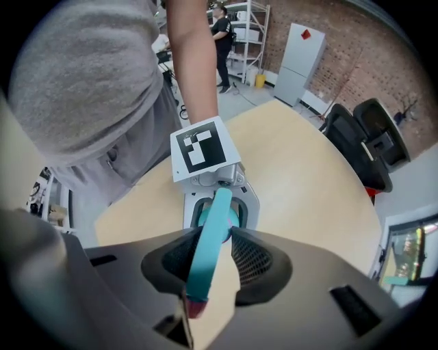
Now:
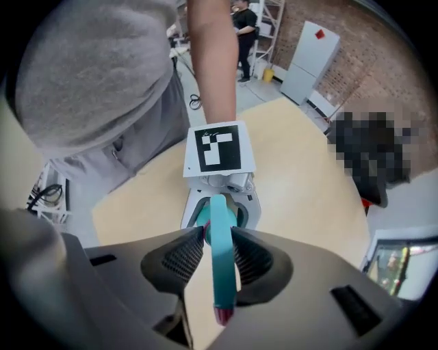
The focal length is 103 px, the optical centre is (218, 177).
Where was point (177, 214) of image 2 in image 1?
[175, 222]
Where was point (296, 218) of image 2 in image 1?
[300, 217]
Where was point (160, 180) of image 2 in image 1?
[158, 189]
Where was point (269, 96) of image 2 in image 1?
[261, 101]
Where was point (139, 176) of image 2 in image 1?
[137, 186]
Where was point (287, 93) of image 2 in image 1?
[279, 97]
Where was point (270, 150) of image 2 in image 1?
[265, 151]
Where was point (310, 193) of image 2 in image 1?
[311, 189]
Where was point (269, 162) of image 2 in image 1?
[265, 163]
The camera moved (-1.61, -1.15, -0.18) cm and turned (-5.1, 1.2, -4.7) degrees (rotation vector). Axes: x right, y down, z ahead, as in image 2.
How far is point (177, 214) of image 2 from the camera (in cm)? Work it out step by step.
Same point in image 1: (175, 222)
Lens distortion: small
Corrected for the turn = (175, 222) rotated by (5.1, -1.2, 4.7) degrees = (171, 208)
Shift in x = 171 − 177 = -6 px, too small to triangulate
Depth ≈ 25.2 cm
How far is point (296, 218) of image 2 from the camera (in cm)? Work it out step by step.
Same point in image 1: (300, 217)
Lens distortion: too large to triangulate
Depth ≈ 24.5 cm
